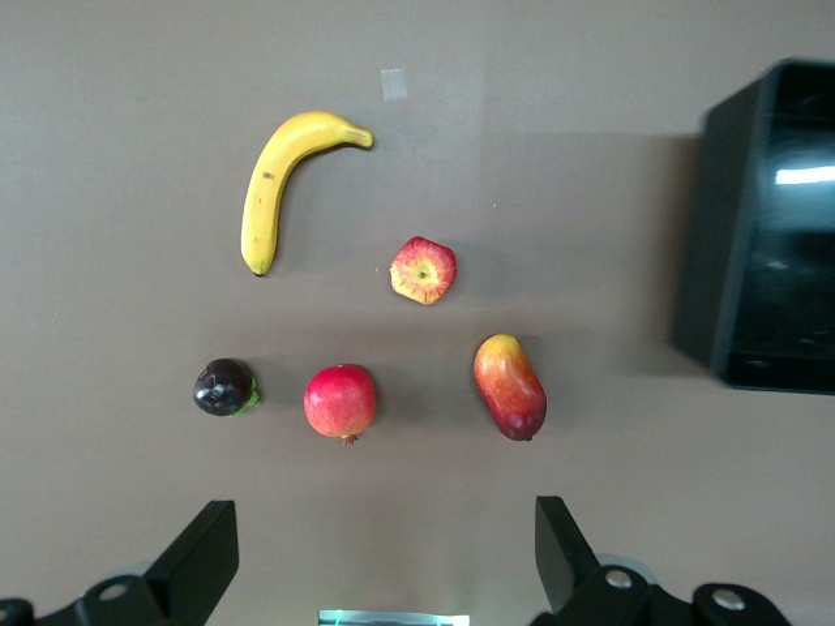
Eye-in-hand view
will need to grip the apple at (424, 270), how wide is it
Use centimetres. Reply in plain English.

A gripper closing on the apple at (424, 270) needs an opening of about 6.1 cm.

Depth reading at the banana at (277, 183) in centimetres? Reply in plain English.

Along the camera's viewing axis, the banana at (277, 183) is 50.6 cm out.

Can you tell how far the apple at (424, 270) is from the camera in centimetres? Reply in plain English.

The estimated depth of the apple at (424, 270) from the camera is 49.6 cm.

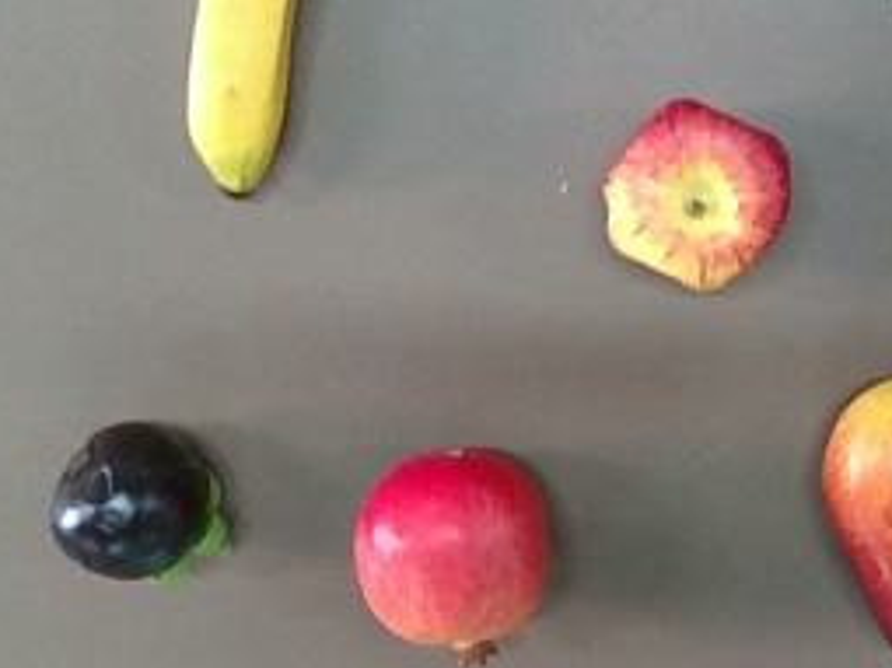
will need to grip the small dark purple fruit at (138, 501), how wide is it
Use centimetres. Reply in plain English.

A gripper closing on the small dark purple fruit at (138, 501) needs an opening of about 6.5 cm.

Depth reading at the pomegranate at (452, 547) in centimetres? Reply in plain English.

Along the camera's viewing axis, the pomegranate at (452, 547) is 51.1 cm out.

Can you tell how far the apple at (701, 197) is from the camera in centimetres? Reply in plain English.

The estimated depth of the apple at (701, 197) from the camera is 47.6 cm.

